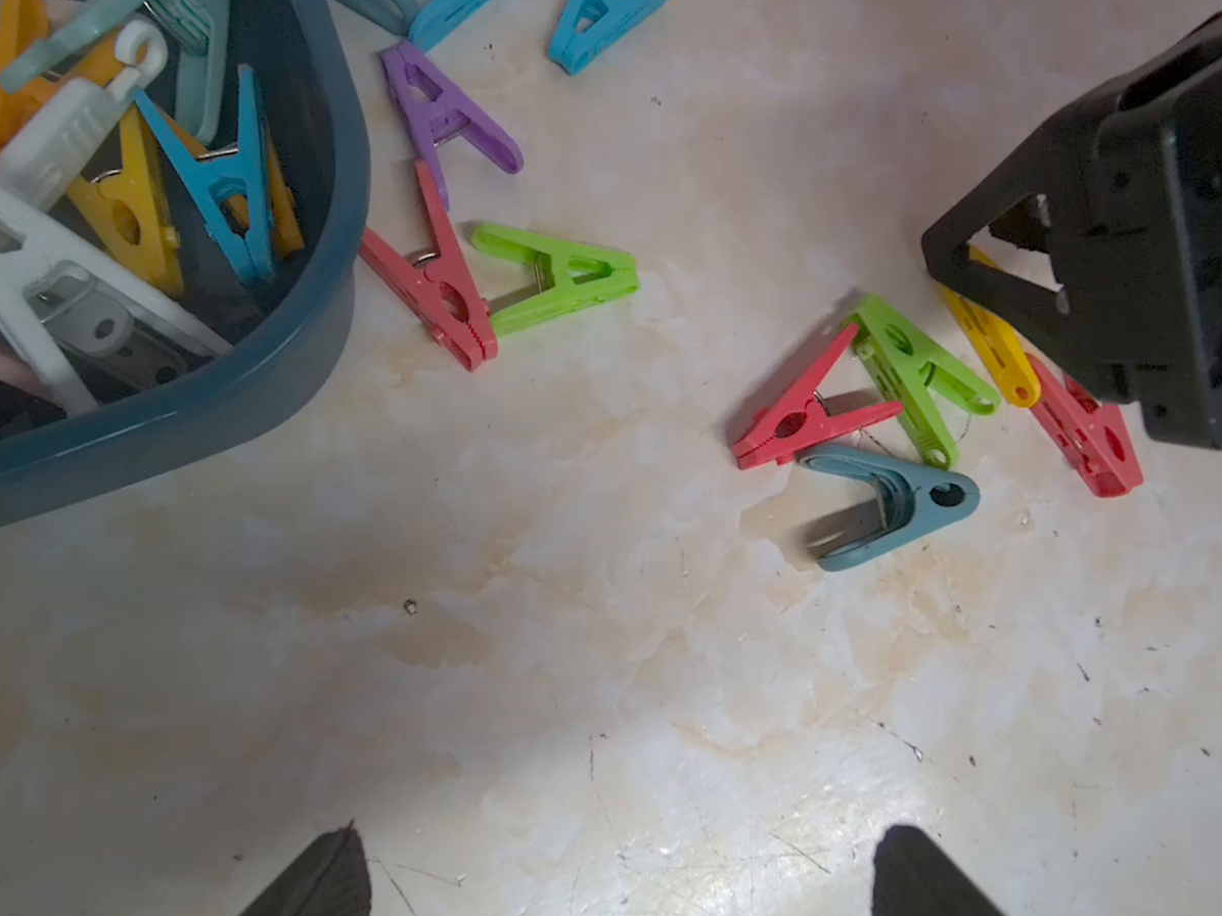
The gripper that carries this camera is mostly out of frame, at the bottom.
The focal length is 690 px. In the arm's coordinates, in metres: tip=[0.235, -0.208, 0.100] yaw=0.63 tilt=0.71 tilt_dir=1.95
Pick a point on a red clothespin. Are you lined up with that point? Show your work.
Red clothespin: pixel (435, 288)
Going straight down, the gripper lands at: (534, 774)
Error right in the picture ≈ -0.031 m
Error up in the picture ≈ 0.118 m
Picture right, in the arm's axes = (cos(yaw), sin(yaw)) = (cos(0.63), sin(0.63)) = (0.808, 0.589)
Picture up, in the arm's axes = (-sin(yaw), cos(yaw)) = (-0.589, 0.808)
Move = error right * picture right + error up * picture up = -0.031 * (0.808, 0.589) + 0.118 * (-0.589, 0.808) = (-0.095, 0.077) m
Target = tip + move = (0.235, -0.208) + (-0.095, 0.077) = (0.140, -0.131) m
Length of the move = sqrt((-0.095)^2 + 0.077^2) = 0.122 m
Lined up (within 0.02 m)? 0.122 >= 0.02, so no
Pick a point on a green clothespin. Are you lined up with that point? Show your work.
Green clothespin: pixel (912, 369)
Going straight down, the gripper lands at: (534, 774)
Error right in the picture ≈ 0.117 m
Error up in the picture ≈ 0.111 m
Picture right, in the arm's axes = (cos(yaw), sin(yaw)) = (cos(0.63), sin(0.63)) = (0.808, 0.589)
Picture up, in the arm's axes = (-sin(yaw), cos(yaw)) = (-0.589, 0.808)
Move = error right * picture right + error up * picture up = 0.117 * (0.808, 0.589) + 0.111 * (-0.589, 0.808) = (0.029, 0.159) m
Target = tip + move = (0.235, -0.208) + (0.029, 0.159) = (0.264, -0.049) m
Length of the move = sqrt(0.029^2 + 0.159^2) = 0.162 m
Lined up (within 0.02 m)? 0.162 >= 0.02, so no
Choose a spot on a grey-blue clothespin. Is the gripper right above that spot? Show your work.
Grey-blue clothespin: pixel (925, 497)
Going straight down, the gripper lands at: (534, 774)
Error right in the picture ≈ 0.114 m
Error up in the picture ≈ 0.072 m
Picture right, in the arm's axes = (cos(yaw), sin(yaw)) = (cos(0.63), sin(0.63)) = (0.808, 0.589)
Picture up, in the arm's axes = (-sin(yaw), cos(yaw)) = (-0.589, 0.808)
Move = error right * picture right + error up * picture up = 0.114 * (0.808, 0.589) + 0.072 * (-0.589, 0.808) = (0.050, 0.125) m
Target = tip + move = (0.235, -0.208) + (0.050, 0.125) = (0.285, -0.083) m
Length of the move = sqrt(0.050^2 + 0.125^2) = 0.135 m
Lined up (within 0.02 m)? 0.135 >= 0.02, so no
